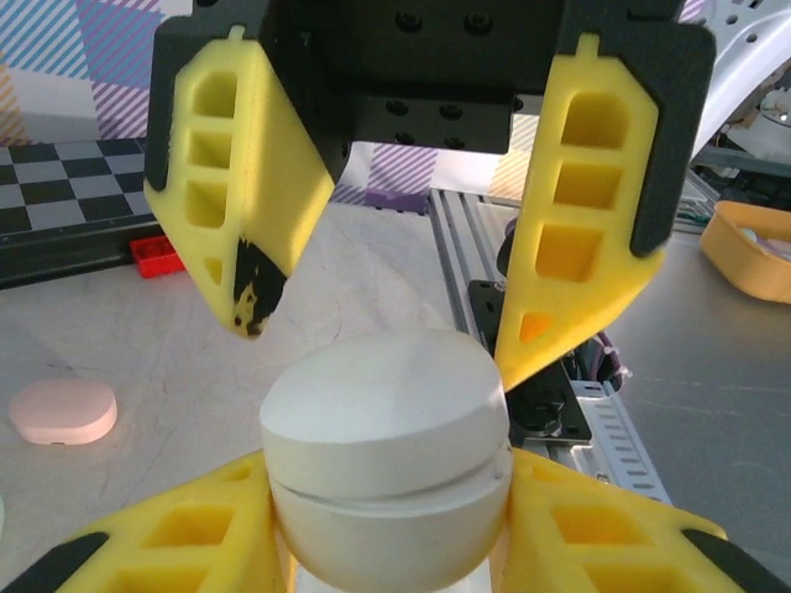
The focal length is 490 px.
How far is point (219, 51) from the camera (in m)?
0.100
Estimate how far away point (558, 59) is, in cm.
8.5
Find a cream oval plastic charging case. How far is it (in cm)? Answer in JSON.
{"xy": [386, 425], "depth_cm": 6.2}
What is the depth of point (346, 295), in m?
0.482
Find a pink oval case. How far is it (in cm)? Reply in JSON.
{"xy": [56, 410], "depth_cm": 30.6}
